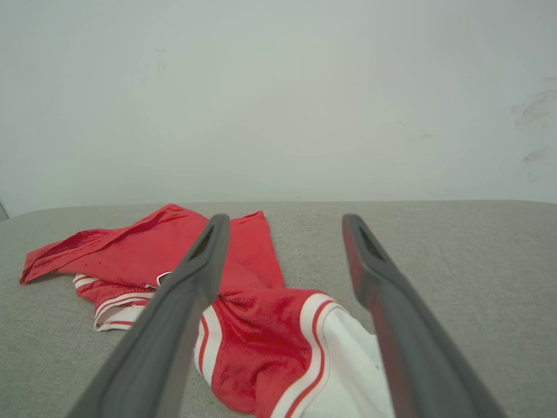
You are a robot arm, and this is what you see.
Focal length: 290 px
[request] How far away from the viewer does the garment at column 261, row 325 sit? Give it in centimetres.
[reply] 21.9 cm
[request] Tell me the distance from the viewpoint to pixel column 131, row 343. Give it in centimetres.
[reply] 6.2 cm
[request] Where along the depth axis is pixel column 248, row 240, counting from the camera? Give it in centimetres.
[reply] 37.2 cm
[request] Depth of pixel column 67, row 298 from the viewer? Give it in centimetres.
[reply] 31.7 cm
[request] Who's closer to the camera, pixel column 395, row 350 or pixel column 544, row 69?
[reply] pixel column 395, row 350
[request] What's the camera's distance to pixel column 105, row 62? Give it in centimetres.
[reply] 63.1 cm
[request] Along the viewing direction, how far away is pixel column 468, row 313? Give it in centimetres.
[reply] 24.5 cm
[request] How much is the distance from pixel column 105, row 62 to pixel column 544, row 69? Give it in centimetres.
[reply] 89.1 cm
